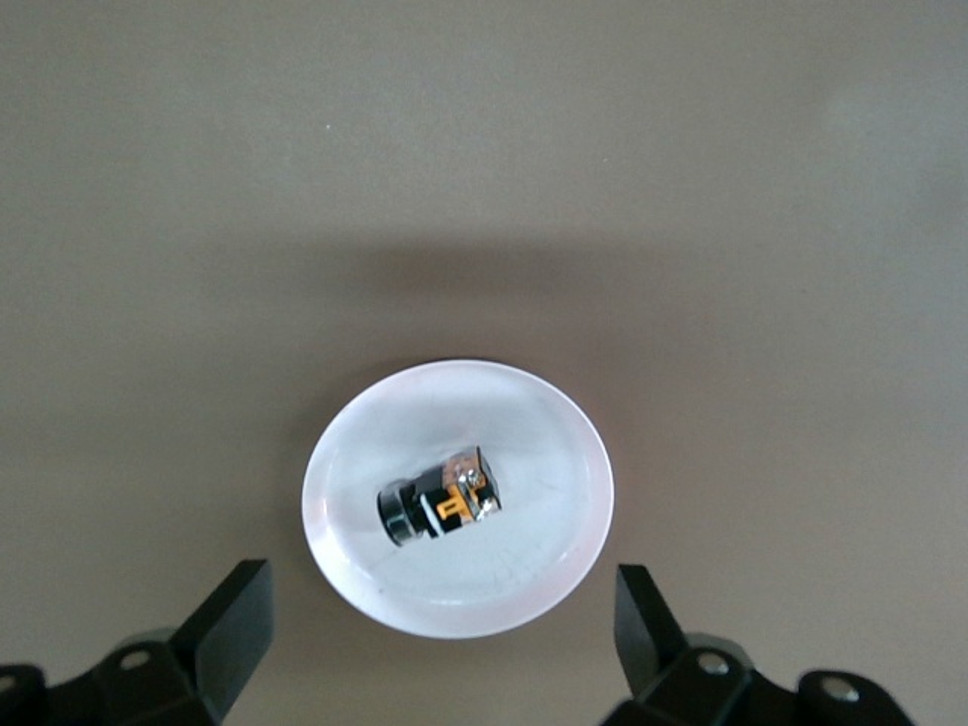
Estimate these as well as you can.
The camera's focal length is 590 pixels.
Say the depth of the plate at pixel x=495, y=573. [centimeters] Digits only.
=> 38.0
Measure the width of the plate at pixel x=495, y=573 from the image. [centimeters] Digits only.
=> 18.4
